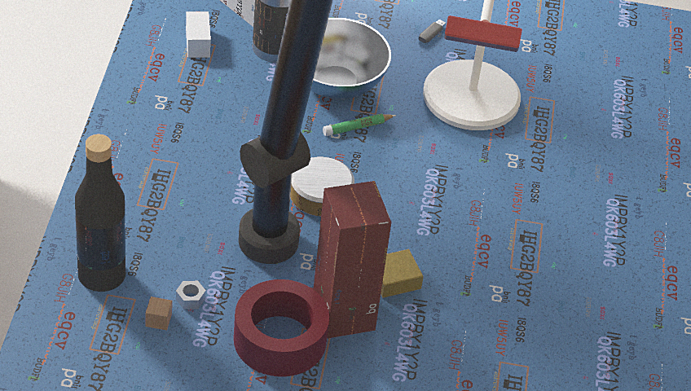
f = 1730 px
### Estimate the distance between the camera and the cube seen at column 158, row 313. Use meters. Answer in JSON.
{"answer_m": 2.11}

### Based on this photo, what's the distance between the spot at column 255, row 217 and the can seen at column 315, row 182? Use meters. Answer in JSON.
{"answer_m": 0.12}

### which one is more distant the nut seen at column 191, row 300 or the spot at column 675, row 93
Answer in JSON.
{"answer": "spot at column 675, row 93"}

